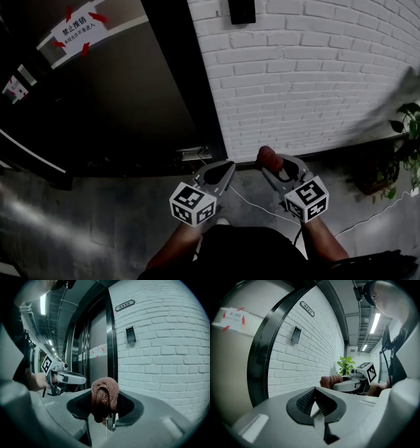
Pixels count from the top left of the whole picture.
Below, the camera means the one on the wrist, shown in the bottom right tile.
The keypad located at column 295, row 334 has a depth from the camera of 0.38 meters.
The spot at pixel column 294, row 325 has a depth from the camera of 0.38 meters.
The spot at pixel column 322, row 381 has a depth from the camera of 0.17 meters.
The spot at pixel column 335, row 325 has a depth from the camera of 1.41 meters.
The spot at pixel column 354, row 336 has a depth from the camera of 2.11 meters.
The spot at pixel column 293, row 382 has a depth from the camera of 0.44 meters.
